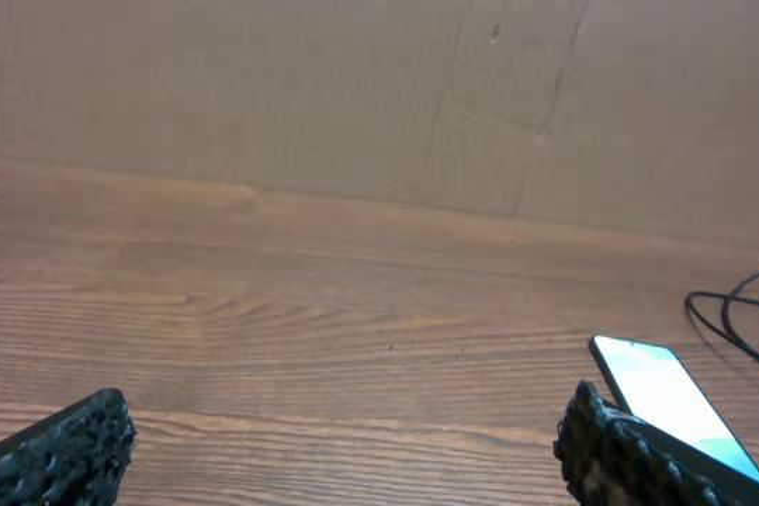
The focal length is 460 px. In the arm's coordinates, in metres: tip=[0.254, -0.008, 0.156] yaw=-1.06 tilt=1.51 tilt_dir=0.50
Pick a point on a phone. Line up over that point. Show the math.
Phone: at (657, 392)
Spot straight below the gripper: below the image
Gap right in the image ≈ 0.273 m
Gap up in the image ≈ 0.192 m
Image right, in the arm's axes = (cos(yaw), sin(yaw)) = (cos(-1.06), sin(-1.06)) = (0.489, -0.872)
Image up, in the arm's axes = (-sin(yaw), cos(yaw)) = (0.872, 0.489)
Move = gap right * image right + gap up * image up = 0.273 * (0.489, -0.872) + 0.192 * (0.872, 0.489) = (0.301, -0.144) m
New position = tip + move = (0.254, -0.008) + (0.301, -0.144) = (0.555, -0.152) m
Length of the move = sqrt(0.301^2 + (-0.144)^2) = 0.334 m
Lined up before moving (within 0.02 m)? 0.334 >= 0.02, so no
